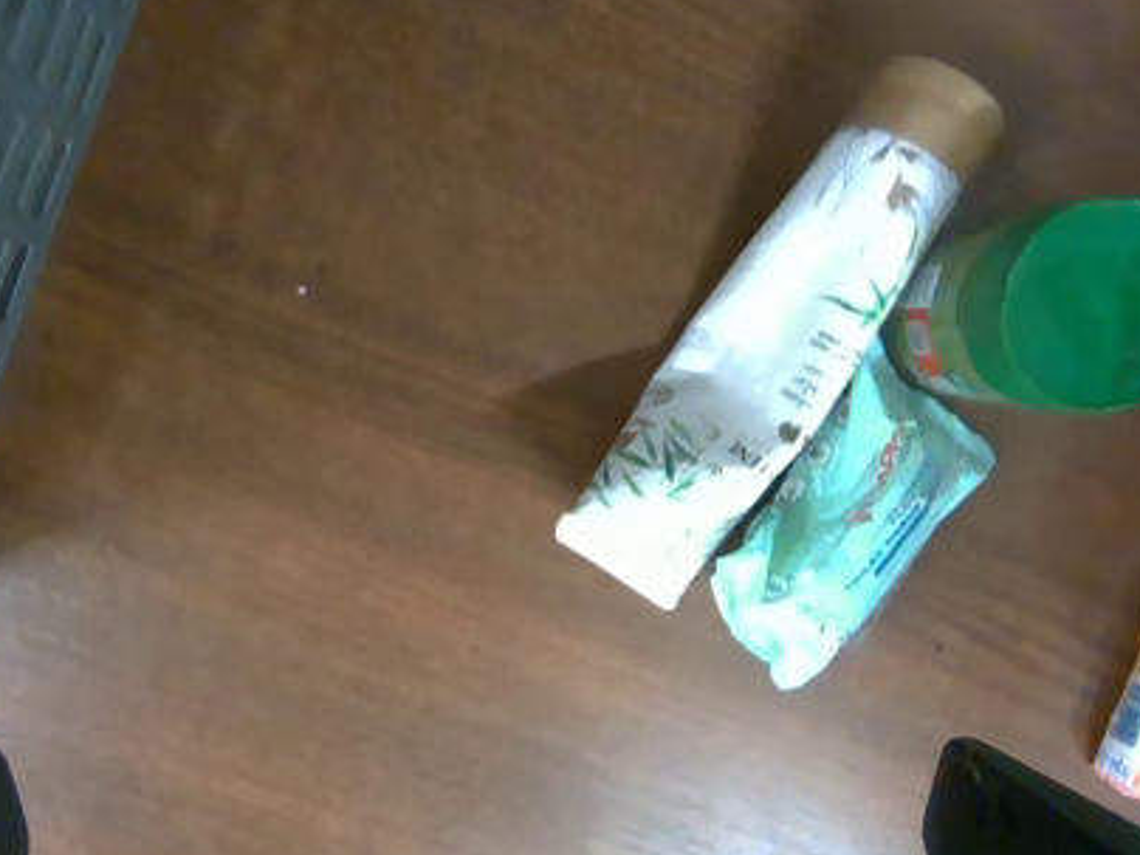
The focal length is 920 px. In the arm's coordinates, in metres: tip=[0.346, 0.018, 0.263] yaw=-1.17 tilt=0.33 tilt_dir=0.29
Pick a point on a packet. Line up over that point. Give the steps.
Packet: pixel (895, 461)
Where the gripper would land: (454, 471)
Error right in the picture ≈ 0.156 m
Error up in the picture ≈ 0.010 m
Picture right, in the arm's axes = (cos(yaw), sin(yaw)) = (cos(-1.17), sin(-1.17)) = (0.390, -0.921)
Picture up, in the arm's axes = (-sin(yaw), cos(yaw)) = (0.921, 0.390)
Move = error right × picture right + error up × picture up = 0.156 × (0.390, -0.921) + 0.010 × (0.921, 0.390) = (0.070, -0.140) m
New position = tip + move = (0.346, 0.018) + (0.070, -0.140) = (0.416, -0.122) m
Distance to move = √(0.070² + (-0.140)²) = 0.157 m
Already lined up (within 0.02 m)? 0.157 ≥ 0.02, so no
